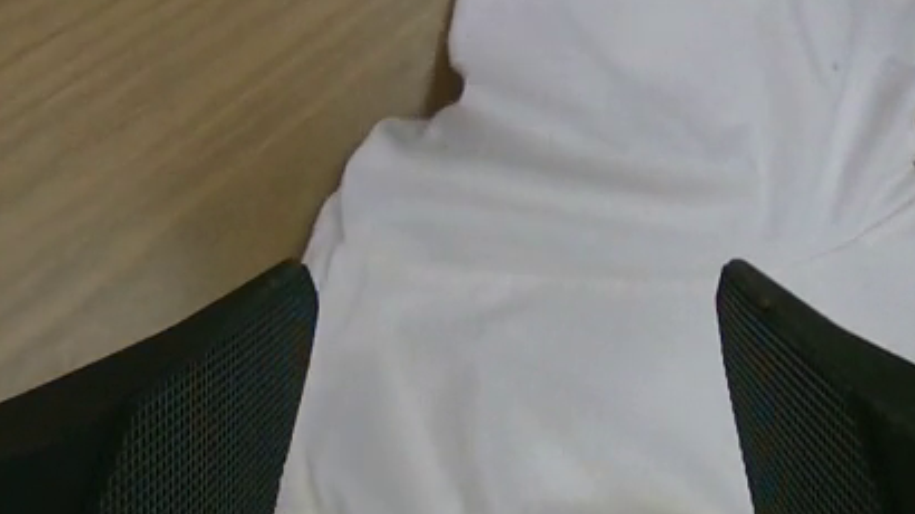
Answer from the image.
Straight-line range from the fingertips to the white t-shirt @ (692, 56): 7.1in.
